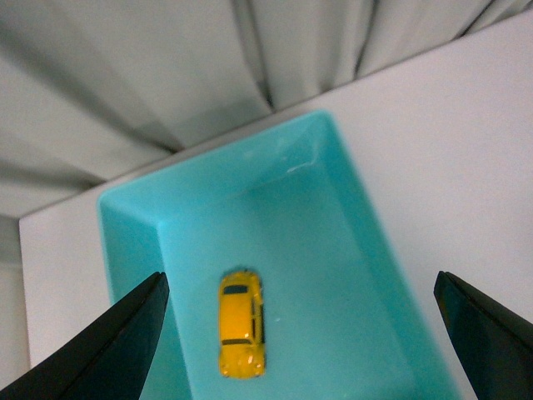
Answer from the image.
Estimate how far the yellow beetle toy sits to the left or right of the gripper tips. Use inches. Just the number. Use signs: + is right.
-1.2
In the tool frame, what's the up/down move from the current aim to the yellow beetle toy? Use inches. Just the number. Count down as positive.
7.7
